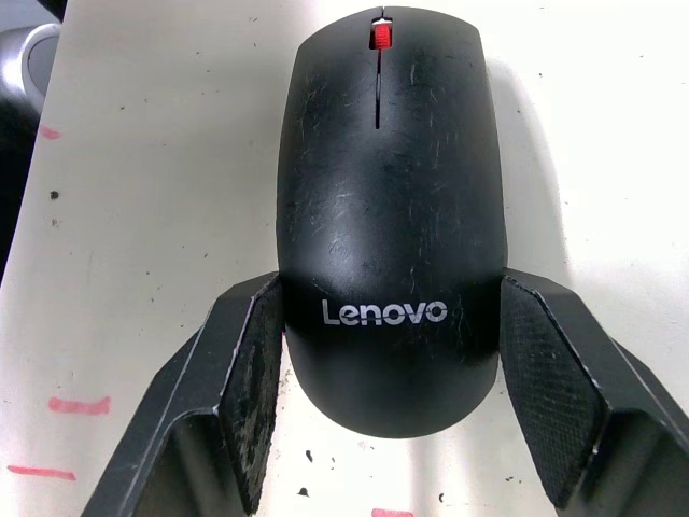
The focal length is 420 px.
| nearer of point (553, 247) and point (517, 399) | point (517, 399) |
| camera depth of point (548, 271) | 12 cm |
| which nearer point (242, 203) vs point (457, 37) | point (457, 37) |
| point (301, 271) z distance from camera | 9 cm |
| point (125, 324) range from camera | 13 cm |
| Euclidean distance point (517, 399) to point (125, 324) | 12 cm |
